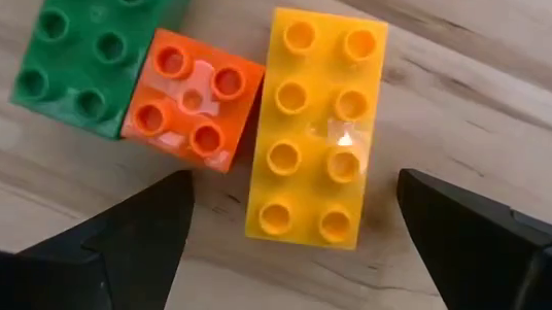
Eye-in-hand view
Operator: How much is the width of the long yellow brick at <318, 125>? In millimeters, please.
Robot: Measured across, the long yellow brick at <318, 125> comes to 30 mm.
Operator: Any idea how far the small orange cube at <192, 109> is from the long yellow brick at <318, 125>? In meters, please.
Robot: Measured in 3D, the distance from the small orange cube at <192, 109> to the long yellow brick at <318, 125> is 0.033 m.
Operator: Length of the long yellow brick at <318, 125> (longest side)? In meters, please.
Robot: The longest measurement of the long yellow brick at <318, 125> is around 0.060 m.
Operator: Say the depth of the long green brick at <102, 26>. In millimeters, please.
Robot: The long green brick at <102, 26> is at a depth of 88 mm.
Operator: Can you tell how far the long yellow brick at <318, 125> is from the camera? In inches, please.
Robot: The distance between the lens and the long yellow brick at <318, 125> is 3.4 in.
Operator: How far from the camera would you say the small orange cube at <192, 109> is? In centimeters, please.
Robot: From where the picture was taken, the small orange cube at <192, 109> is about 8.8 cm away.
